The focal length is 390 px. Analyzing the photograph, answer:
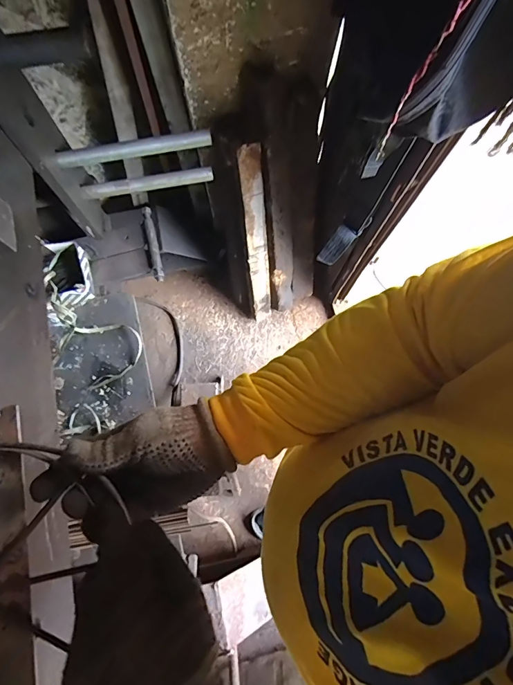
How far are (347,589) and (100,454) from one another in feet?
0.669

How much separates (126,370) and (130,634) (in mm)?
730

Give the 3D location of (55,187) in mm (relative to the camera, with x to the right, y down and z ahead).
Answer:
(-335, -257, 644)

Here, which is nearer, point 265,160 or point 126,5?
point 126,5

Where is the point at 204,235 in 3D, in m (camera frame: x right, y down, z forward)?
(-0.183, -0.378, 1.370)

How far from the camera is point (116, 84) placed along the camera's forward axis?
82.3cm

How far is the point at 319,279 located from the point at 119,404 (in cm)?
75.0

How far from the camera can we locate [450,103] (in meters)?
0.326

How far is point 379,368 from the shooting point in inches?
12.31

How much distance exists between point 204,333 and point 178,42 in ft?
2.712

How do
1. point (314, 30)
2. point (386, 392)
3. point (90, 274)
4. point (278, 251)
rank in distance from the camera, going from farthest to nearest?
1. point (278, 251)
2. point (90, 274)
3. point (314, 30)
4. point (386, 392)

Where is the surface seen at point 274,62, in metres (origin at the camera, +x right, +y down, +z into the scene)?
(0.034, -0.547, 0.756)

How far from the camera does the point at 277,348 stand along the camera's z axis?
1330 millimetres

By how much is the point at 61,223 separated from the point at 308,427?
949mm

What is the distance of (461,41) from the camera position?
265mm

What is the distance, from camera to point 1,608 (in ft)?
1.004

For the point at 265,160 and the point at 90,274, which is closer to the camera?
the point at 265,160

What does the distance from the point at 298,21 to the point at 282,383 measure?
0.724 metres

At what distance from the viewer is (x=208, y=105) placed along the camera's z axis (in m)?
0.827

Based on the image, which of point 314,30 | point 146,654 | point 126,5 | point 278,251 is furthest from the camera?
point 278,251

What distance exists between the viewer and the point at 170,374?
1.317 meters

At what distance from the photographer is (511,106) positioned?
318mm

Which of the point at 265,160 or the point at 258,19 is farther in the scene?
the point at 265,160
